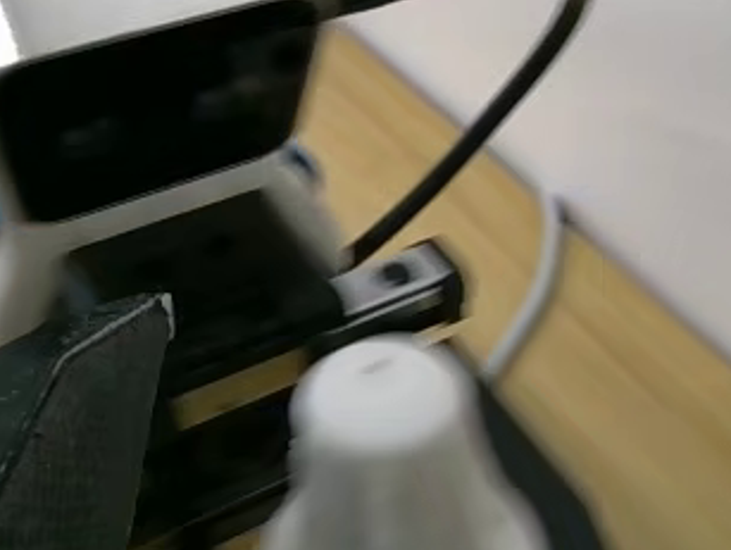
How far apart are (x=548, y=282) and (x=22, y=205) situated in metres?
0.29

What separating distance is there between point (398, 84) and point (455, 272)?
0.37 m

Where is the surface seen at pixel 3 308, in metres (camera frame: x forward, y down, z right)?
(0.157, 0.006, -0.060)

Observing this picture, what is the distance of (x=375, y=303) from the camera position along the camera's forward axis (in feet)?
0.52

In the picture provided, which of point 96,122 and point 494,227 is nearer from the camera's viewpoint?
point 96,122

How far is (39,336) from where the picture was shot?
86 millimetres

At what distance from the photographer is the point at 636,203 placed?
1.196 feet

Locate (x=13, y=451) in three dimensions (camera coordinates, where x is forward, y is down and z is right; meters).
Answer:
(0.069, 0.013, -0.025)

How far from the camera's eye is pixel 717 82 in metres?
0.29

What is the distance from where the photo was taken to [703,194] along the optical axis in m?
0.33

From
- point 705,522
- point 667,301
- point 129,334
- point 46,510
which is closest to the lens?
point 46,510

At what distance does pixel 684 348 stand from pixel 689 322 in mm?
12

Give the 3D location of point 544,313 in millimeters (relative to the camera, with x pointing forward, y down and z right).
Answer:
(383, 16, 74)

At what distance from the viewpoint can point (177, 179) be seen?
14.4 centimetres

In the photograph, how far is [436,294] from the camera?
0.16 m

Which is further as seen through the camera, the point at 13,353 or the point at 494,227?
the point at 494,227

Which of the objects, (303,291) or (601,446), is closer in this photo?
(303,291)

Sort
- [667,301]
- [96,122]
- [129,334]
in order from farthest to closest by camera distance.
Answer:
[667,301] > [96,122] > [129,334]

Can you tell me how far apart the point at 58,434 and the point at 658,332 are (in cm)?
32.3

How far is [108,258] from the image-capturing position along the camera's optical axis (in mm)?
146

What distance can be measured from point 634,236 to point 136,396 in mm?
313

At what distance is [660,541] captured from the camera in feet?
1.00
